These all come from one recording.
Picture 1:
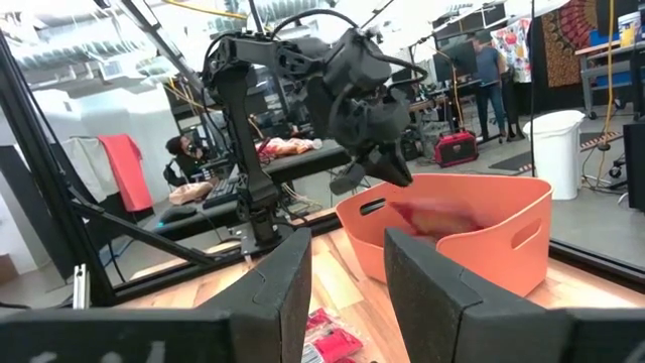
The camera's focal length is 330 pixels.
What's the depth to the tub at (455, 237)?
0.33m, roughly.
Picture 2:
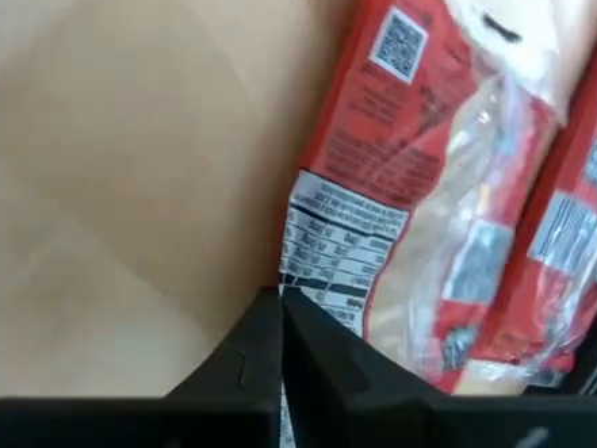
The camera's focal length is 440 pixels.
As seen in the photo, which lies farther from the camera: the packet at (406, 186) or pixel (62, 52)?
I think the packet at (406, 186).
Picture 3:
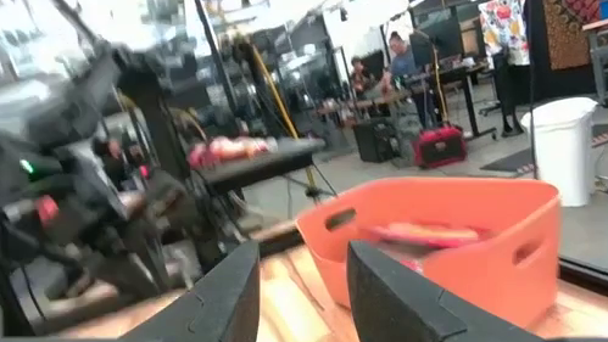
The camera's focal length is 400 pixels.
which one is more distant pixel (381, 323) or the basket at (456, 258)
Probably the basket at (456, 258).
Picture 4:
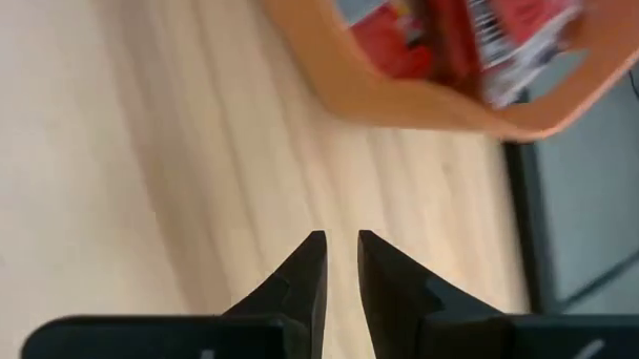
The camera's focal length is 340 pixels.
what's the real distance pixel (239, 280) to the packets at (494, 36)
Close to 0.19m.
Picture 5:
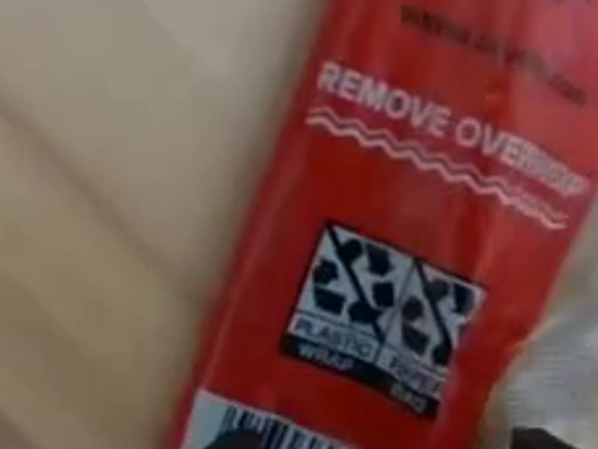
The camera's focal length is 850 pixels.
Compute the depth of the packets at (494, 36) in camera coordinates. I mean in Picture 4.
I'd say 0.17m.
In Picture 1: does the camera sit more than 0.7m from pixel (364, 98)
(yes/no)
no
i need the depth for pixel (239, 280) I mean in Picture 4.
I'd say 0.20m.
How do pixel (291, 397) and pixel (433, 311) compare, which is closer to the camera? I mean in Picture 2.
Pixel (291, 397) sits closer.
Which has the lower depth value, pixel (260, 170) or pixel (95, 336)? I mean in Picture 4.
Pixel (95, 336), it seems.
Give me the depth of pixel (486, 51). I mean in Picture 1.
Pixel (486, 51) sits about 4.02m away.
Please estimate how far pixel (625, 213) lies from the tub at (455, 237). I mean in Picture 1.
~2.56m
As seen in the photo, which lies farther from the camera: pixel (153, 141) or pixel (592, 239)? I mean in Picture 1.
It would be pixel (153, 141).
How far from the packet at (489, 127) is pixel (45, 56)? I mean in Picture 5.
roughly 0.05m
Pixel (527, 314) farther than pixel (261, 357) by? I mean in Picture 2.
Just about 0.13m.
